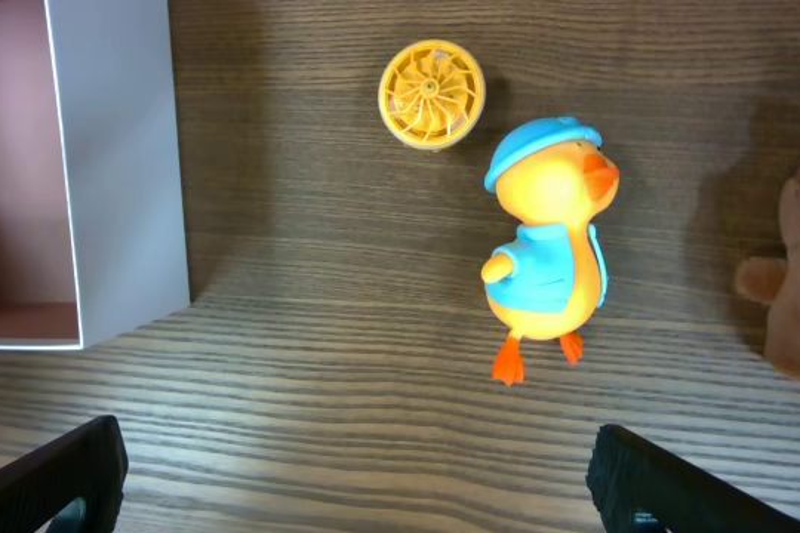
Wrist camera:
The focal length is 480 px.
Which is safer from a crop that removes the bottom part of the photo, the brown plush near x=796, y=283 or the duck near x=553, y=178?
the duck
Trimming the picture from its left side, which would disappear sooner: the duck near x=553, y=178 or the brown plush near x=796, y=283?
the duck
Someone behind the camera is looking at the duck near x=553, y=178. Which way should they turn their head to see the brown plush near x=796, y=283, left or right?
right
